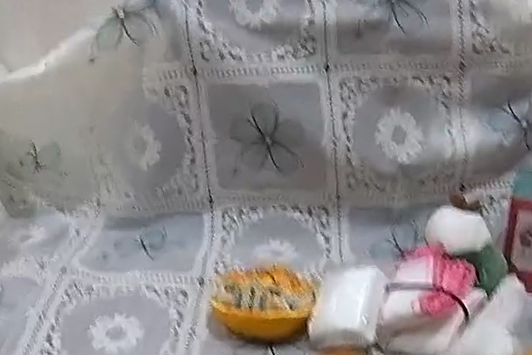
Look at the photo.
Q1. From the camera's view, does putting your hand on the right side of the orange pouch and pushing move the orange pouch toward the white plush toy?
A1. No

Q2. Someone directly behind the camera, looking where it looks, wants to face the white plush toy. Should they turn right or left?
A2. Right

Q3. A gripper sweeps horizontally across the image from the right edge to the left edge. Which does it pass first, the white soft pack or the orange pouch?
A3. The white soft pack

